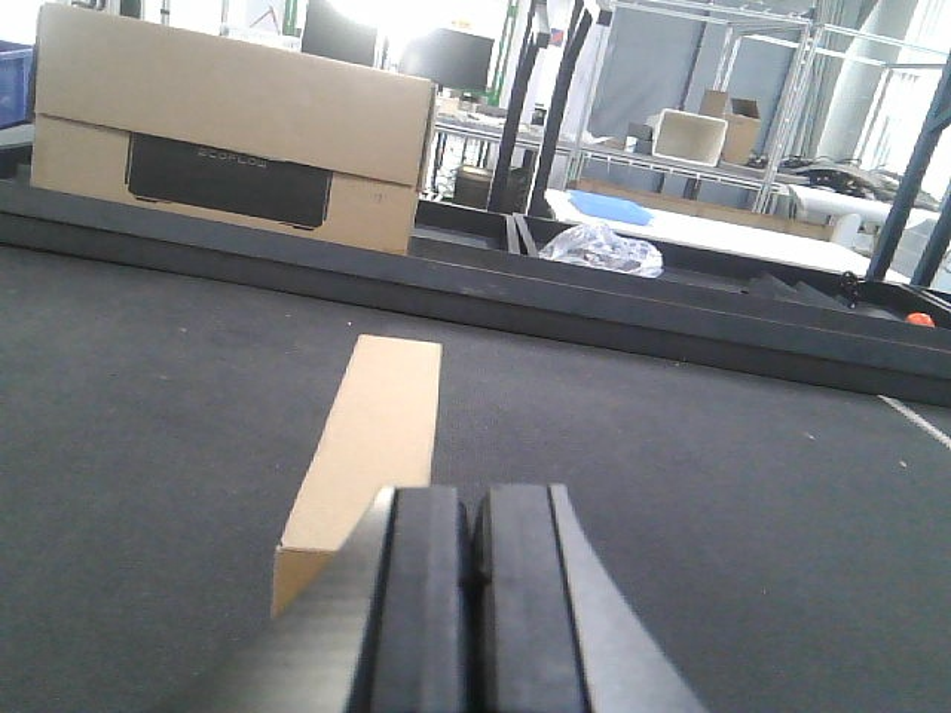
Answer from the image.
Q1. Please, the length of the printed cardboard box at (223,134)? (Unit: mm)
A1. 463mm

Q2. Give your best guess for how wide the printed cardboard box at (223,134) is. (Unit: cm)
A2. 22cm

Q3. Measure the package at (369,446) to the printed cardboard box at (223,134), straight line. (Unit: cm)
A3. 69cm

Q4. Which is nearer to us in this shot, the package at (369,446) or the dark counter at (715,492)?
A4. The package

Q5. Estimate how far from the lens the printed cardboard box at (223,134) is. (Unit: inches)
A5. 36in

